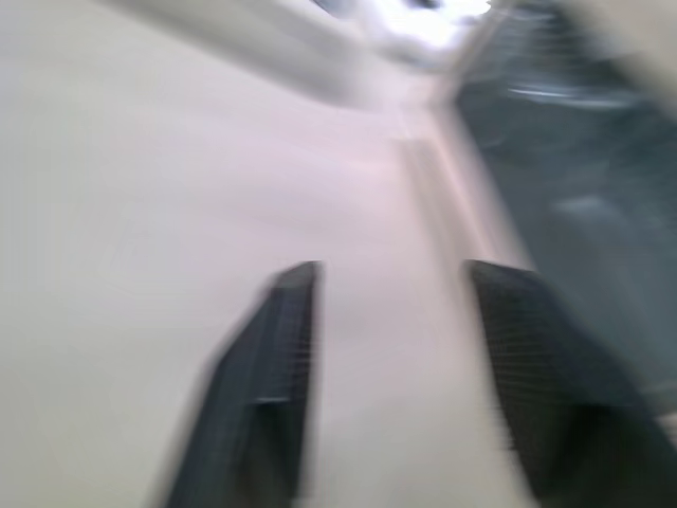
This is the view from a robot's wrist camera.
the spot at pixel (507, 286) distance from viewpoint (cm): 8.0
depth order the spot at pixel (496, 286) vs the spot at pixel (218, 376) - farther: spot at pixel (496, 286)
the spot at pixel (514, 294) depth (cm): 7.7
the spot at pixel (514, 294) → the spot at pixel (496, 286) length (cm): 0.6
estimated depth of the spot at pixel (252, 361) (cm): 6.4
